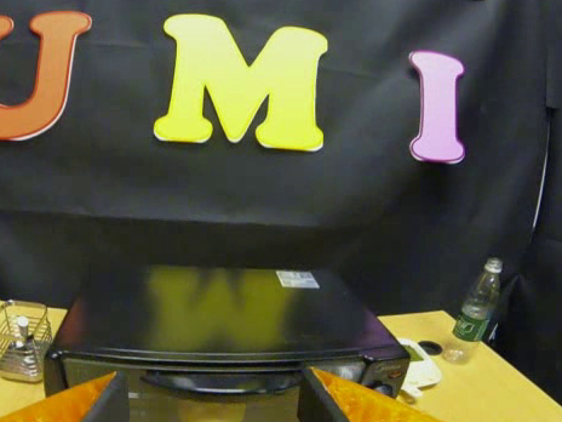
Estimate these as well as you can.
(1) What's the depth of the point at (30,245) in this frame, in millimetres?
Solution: 651 millimetres
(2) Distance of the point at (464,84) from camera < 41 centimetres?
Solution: no
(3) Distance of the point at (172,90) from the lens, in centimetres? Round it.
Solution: 70 centimetres
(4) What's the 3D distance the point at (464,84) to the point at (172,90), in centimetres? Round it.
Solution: 70 centimetres
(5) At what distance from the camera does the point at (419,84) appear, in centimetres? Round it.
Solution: 83 centimetres
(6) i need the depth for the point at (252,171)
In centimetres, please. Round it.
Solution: 78 centimetres
